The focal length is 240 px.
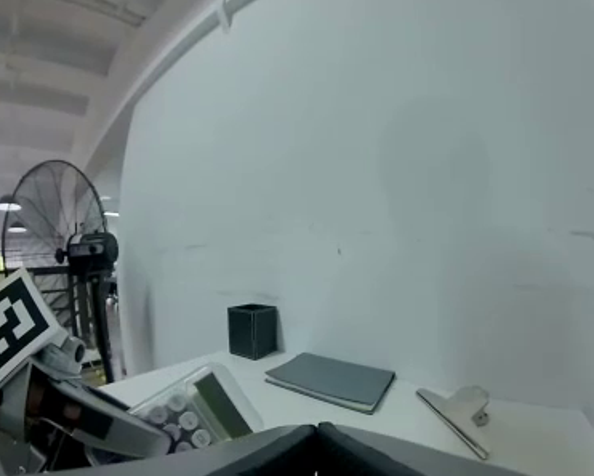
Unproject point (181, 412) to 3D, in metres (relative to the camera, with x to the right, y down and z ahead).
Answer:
(-0.105, 0.145, 0.164)

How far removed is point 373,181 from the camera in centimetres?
51.7

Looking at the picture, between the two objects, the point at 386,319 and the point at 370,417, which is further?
the point at 386,319

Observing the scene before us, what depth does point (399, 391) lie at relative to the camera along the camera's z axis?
1.188 ft

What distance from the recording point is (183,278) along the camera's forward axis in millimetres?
932

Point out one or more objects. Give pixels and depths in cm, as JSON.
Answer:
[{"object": "calculator", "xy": [192, 407], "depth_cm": 17.0}]

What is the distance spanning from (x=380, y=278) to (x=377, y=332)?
4.52 inches

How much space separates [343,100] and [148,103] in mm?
1569

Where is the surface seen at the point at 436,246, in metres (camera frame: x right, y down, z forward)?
(0.262, 0.006, 0.421)

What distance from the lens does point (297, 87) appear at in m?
0.698

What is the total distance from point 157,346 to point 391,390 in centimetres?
120.2

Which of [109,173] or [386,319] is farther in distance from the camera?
[109,173]

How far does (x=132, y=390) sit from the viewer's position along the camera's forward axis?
0.361 meters

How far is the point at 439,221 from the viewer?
0.426 m

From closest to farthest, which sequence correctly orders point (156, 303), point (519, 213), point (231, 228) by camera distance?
point (519, 213)
point (231, 228)
point (156, 303)

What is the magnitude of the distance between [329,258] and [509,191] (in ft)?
1.287

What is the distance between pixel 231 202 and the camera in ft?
2.580

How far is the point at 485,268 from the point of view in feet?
1.189
